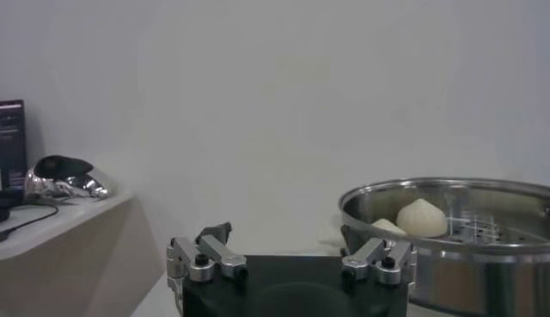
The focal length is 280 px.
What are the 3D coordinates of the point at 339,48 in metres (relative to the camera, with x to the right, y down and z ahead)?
(0.151, -0.264, 0.672)

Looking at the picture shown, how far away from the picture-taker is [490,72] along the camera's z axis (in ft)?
2.205

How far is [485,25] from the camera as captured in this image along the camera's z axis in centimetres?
65.7

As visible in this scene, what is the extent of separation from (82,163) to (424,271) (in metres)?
0.745

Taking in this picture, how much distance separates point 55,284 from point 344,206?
0.868 m

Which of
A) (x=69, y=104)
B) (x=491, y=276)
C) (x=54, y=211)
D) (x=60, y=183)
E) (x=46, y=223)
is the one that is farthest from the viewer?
(x=69, y=104)

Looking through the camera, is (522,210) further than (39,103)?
No

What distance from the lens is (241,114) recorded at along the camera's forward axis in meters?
0.703

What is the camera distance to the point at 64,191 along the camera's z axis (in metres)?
0.649

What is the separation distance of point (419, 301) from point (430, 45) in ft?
1.990

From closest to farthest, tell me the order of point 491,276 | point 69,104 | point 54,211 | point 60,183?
point 491,276 → point 54,211 → point 60,183 → point 69,104

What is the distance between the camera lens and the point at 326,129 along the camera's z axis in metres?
0.703

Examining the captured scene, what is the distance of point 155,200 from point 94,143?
8.45 inches

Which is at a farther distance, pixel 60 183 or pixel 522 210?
pixel 60 183

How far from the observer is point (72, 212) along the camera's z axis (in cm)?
57.1

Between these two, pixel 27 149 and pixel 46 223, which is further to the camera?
pixel 27 149

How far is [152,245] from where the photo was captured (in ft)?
2.517

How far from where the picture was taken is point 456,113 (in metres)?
0.688

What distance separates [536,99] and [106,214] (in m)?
1.129

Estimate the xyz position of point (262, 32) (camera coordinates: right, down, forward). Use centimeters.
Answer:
(-3.3, -30.3, 67.1)

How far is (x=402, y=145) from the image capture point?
0.703m

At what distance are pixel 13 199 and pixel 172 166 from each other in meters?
0.381

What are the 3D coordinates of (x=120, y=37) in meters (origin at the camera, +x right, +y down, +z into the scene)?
(-0.380, -0.298, 0.684)
